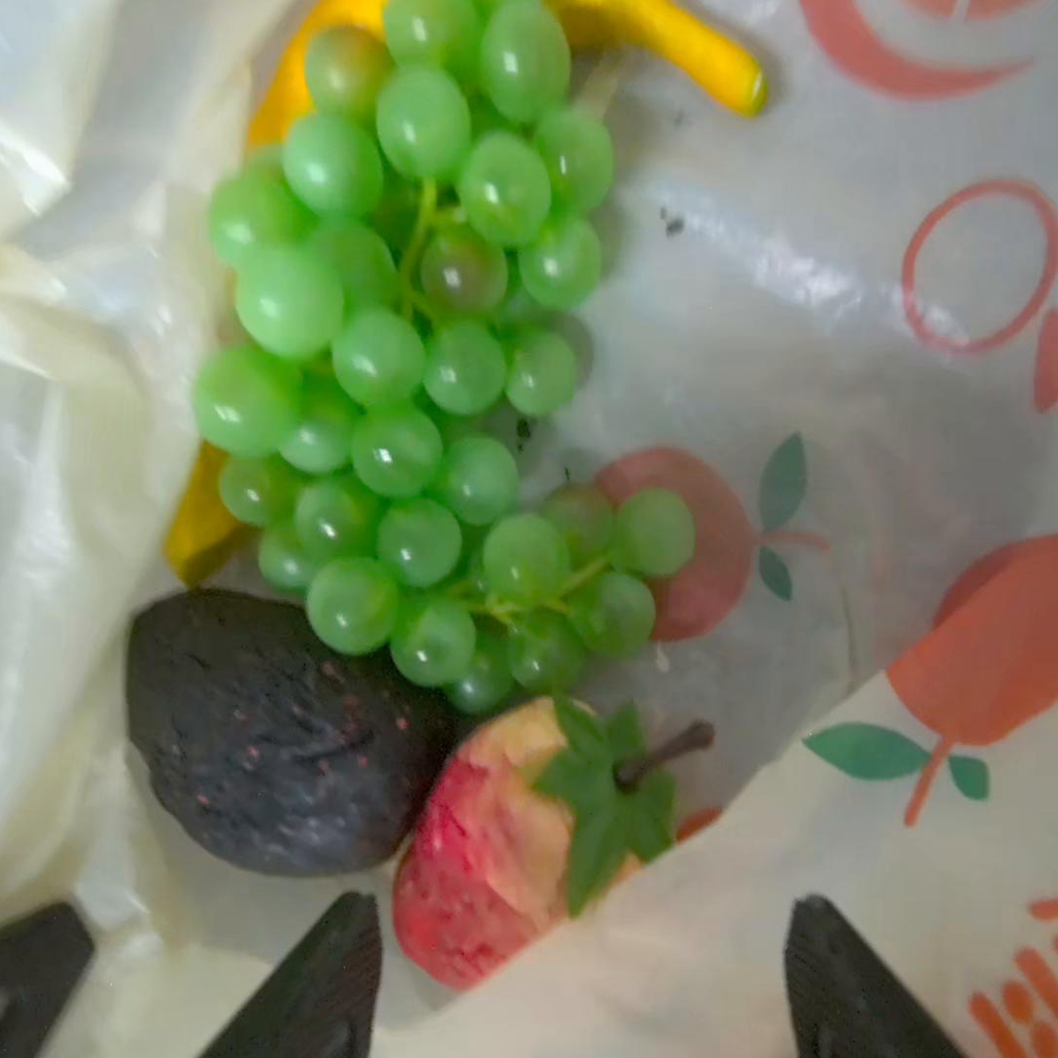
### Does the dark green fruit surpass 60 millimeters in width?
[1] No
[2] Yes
[1] No

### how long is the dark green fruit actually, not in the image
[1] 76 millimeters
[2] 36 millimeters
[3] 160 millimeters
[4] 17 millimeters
[1] 76 millimeters

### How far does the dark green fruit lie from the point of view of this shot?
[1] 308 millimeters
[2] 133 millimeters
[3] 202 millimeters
[2] 133 millimeters

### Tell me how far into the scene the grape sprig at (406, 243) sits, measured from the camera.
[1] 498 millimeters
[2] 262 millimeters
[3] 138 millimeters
[3] 138 millimeters

